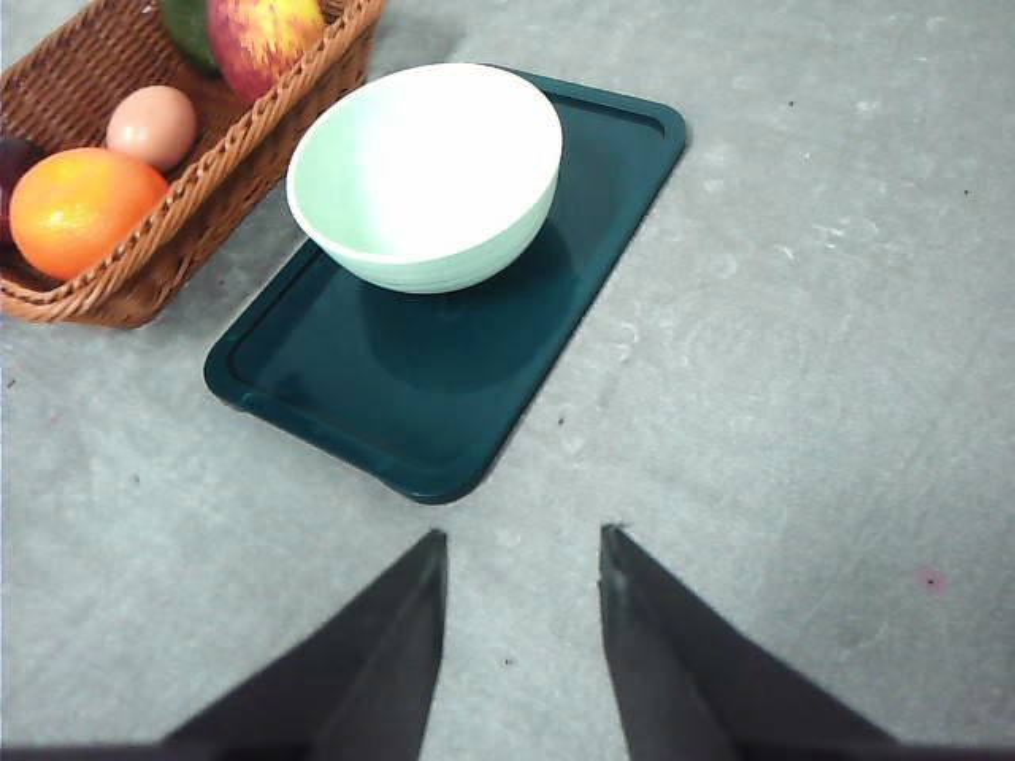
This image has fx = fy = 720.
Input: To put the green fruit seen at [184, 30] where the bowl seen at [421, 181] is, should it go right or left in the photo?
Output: Right
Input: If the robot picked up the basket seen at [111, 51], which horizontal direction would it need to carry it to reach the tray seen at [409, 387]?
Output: Right
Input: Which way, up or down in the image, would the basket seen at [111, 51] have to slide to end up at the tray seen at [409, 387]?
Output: Down
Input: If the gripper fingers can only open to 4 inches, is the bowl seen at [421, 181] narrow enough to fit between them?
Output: No
